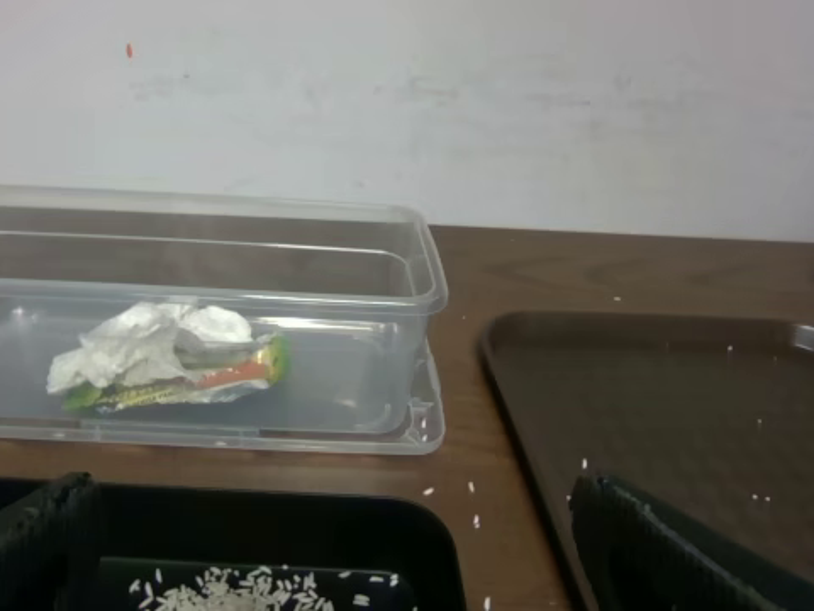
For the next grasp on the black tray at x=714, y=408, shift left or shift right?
Right
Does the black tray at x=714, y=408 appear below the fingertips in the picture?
No
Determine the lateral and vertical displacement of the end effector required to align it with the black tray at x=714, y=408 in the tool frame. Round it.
Right by 0.25m, down by 0.15m
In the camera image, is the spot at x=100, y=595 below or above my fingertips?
Below
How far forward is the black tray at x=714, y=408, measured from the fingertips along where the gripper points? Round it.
0.23m
